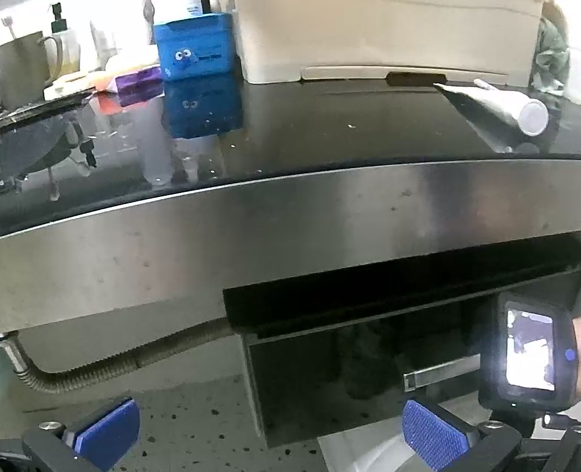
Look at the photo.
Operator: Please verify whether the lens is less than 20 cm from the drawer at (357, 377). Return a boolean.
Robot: false
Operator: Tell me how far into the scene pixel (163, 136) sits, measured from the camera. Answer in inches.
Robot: About 11.5 in.
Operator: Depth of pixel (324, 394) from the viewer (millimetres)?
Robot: Around 442 mm.
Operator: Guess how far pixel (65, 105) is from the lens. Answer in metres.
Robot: Estimated at 0.500 m.
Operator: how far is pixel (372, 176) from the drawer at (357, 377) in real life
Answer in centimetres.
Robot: I get 28.0 cm.
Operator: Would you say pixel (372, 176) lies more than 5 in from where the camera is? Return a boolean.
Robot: true
